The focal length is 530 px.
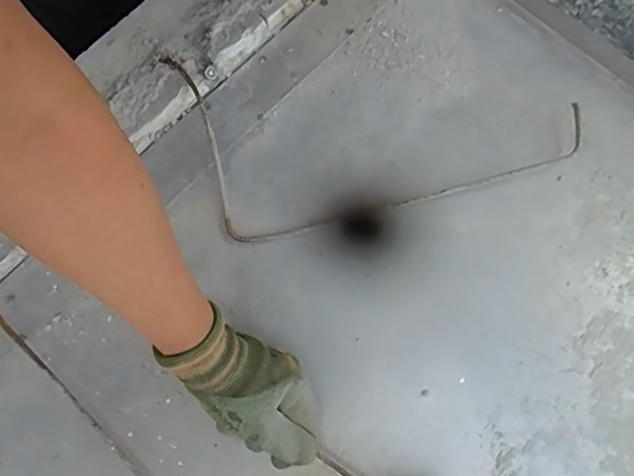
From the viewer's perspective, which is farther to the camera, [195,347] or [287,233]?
[287,233]

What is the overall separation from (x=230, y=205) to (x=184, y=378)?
0.590 ft

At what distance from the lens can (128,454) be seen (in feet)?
1.506

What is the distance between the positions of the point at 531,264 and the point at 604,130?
158mm

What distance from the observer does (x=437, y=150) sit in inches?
20.77

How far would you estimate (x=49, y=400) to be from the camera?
0.482 m

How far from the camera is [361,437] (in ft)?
1.547

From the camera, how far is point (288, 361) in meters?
0.439

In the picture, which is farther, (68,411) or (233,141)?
(233,141)

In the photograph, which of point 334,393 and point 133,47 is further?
point 133,47

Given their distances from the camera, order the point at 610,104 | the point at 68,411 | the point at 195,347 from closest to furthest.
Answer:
the point at 195,347, the point at 68,411, the point at 610,104

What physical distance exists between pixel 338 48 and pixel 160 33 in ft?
0.610

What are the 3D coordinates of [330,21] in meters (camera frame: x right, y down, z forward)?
(0.014, -0.230, 0.566)

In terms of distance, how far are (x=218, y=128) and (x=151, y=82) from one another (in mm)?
82

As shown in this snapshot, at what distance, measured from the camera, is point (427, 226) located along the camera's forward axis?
0.504m

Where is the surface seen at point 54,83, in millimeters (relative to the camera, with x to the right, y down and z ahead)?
(-128, -75, 259)

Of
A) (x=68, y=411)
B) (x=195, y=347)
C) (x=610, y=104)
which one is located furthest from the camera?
(x=610, y=104)

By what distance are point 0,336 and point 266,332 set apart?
248mm

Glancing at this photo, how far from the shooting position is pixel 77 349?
49.4 centimetres

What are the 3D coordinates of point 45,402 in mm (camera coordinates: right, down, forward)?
(-245, 148, 482)

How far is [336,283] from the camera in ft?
1.647

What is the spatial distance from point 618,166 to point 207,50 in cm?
42.1

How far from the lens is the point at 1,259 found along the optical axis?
505 mm
